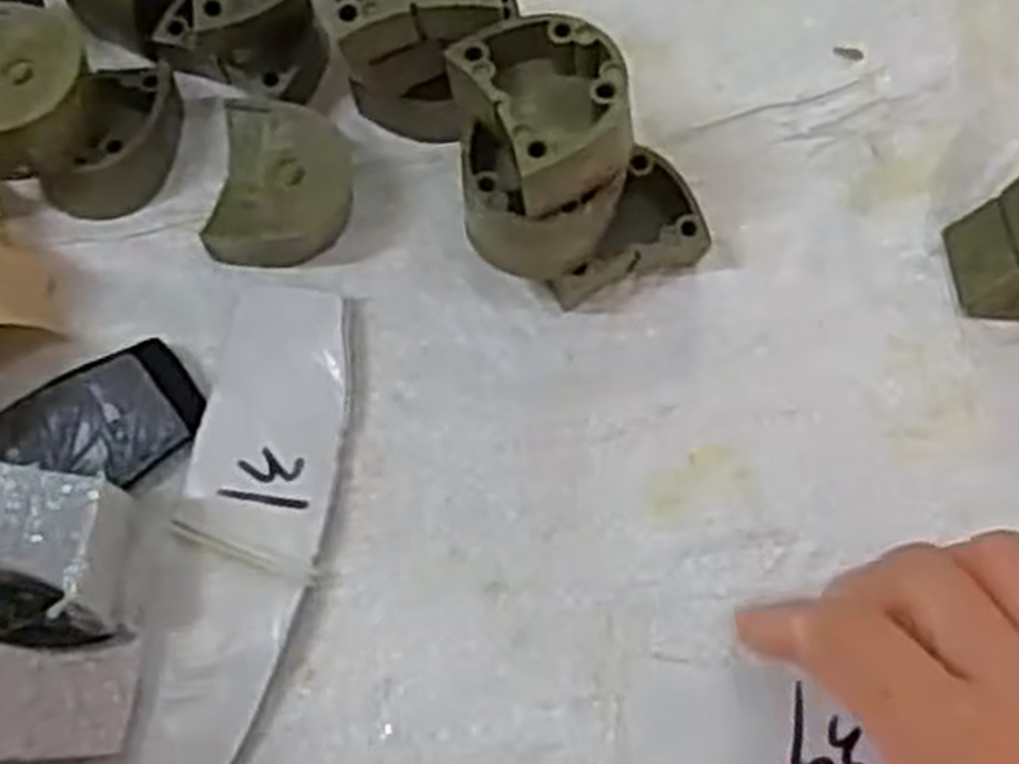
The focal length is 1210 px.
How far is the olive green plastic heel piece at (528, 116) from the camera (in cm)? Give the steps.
Endpoints: (508, 20), (601, 187)
Actual size ≈ 5.0 cm
Apparent size = √((601 − 508)² + (187 − 20)²) = 191 px
Distance = focal length × actual size / apparent size = 1210 × 5.0 / 191 = 31.7 cm
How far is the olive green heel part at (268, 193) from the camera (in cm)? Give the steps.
Endpoints: (274, 99), (274, 268)
Actual size ≈ 5.0 cm
Apparent size = 268 − 99 = 169 px
Distance = focal length × actual size / apparent size = 1210 × 5.0 / 169 = 35.8 cm
